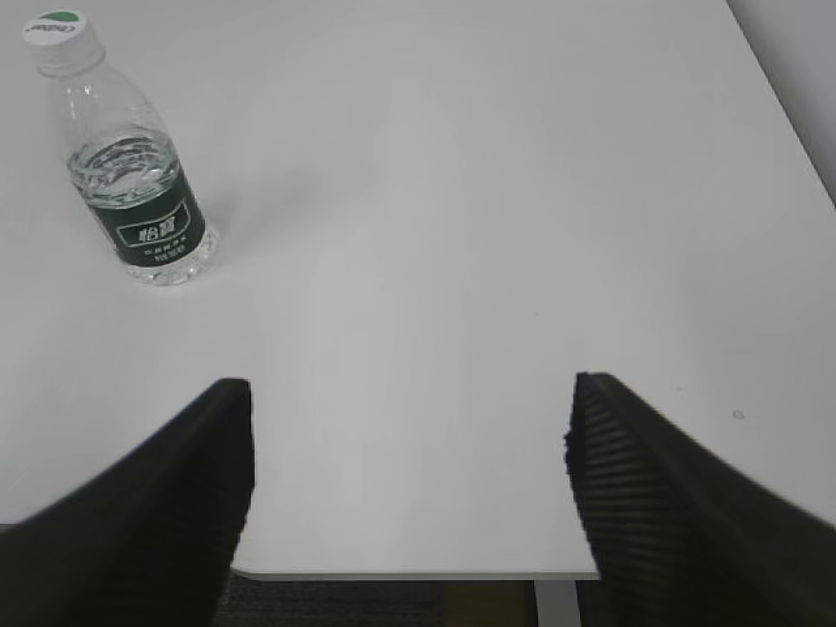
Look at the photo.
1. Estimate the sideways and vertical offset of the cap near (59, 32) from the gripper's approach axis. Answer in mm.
165 millimeters to the left, then 58 millimeters up
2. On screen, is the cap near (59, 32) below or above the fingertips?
above
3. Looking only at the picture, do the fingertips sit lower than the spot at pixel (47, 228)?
yes
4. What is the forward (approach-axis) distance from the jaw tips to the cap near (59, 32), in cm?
23.6 centimeters
